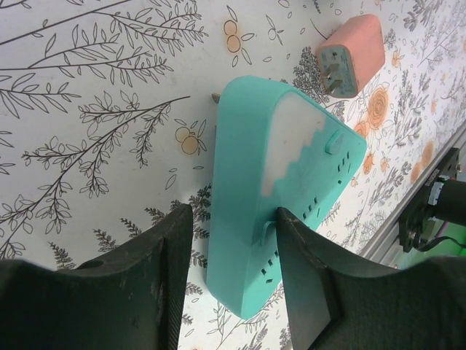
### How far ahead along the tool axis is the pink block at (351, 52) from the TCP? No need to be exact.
4 inches

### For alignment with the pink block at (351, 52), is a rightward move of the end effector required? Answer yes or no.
yes

